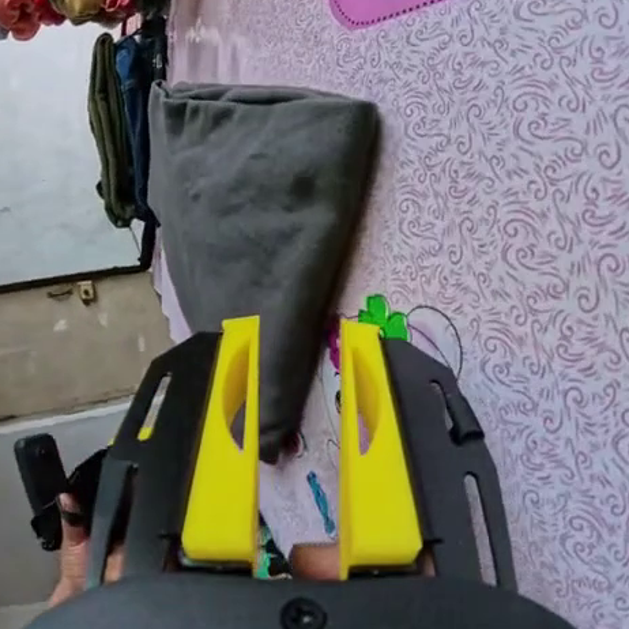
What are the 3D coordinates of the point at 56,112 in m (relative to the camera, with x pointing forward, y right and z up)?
(1.580, -1.355, 1.079)

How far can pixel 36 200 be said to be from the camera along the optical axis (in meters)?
1.686

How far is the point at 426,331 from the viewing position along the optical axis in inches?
6.37

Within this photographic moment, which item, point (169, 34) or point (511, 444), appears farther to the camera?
point (169, 34)

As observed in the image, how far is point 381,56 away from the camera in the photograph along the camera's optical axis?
0.516 ft

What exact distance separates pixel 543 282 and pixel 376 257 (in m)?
0.088

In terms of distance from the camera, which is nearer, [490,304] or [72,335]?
[490,304]

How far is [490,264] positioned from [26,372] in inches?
106.16

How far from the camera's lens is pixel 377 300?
0.619 feet

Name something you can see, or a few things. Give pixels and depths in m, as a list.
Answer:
- dark gray pants [252,226]: 0.233 m

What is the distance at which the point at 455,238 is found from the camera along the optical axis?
14.2 cm

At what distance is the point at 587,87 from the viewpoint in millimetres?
84

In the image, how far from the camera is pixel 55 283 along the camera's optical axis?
75.93 inches

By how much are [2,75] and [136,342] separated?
5.916 ft

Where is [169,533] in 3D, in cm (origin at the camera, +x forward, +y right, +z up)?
(5.9, -2.6, -3.9)

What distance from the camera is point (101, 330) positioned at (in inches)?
85.53

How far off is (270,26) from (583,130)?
0.846 ft
